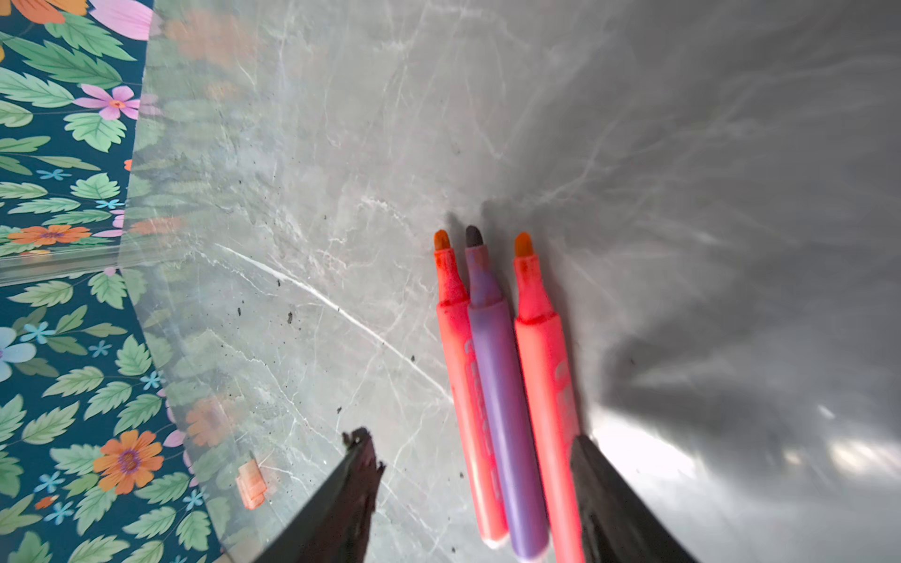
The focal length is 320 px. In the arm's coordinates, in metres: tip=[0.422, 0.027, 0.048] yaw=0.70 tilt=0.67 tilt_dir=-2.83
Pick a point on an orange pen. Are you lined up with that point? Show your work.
Orange pen: at (539, 327)
Going straight down, the gripper lands at: (505, 412)
Error right in the picture ~ 0.011 m
Error up in the picture ~ 0.033 m
Picture right, in the arm's axes = (cos(yaw), sin(yaw)) = (cos(0.70), sin(0.70)) = (0.765, 0.644)
Picture up, in the arm's axes = (-sin(yaw), cos(yaw)) = (-0.644, 0.765)
Move = error right * picture right + error up * picture up = 0.011 * (0.765, 0.644) + 0.033 * (-0.644, 0.765) = (-0.013, 0.032) m
Target = tip + move = (0.422, 0.027) + (-0.013, 0.032) = (0.409, 0.059) m
Distance to move = sqrt((-0.013)**2 + 0.032**2) = 0.035 m
Lined up (within 0.02 m)? 0.035 >= 0.02, so no
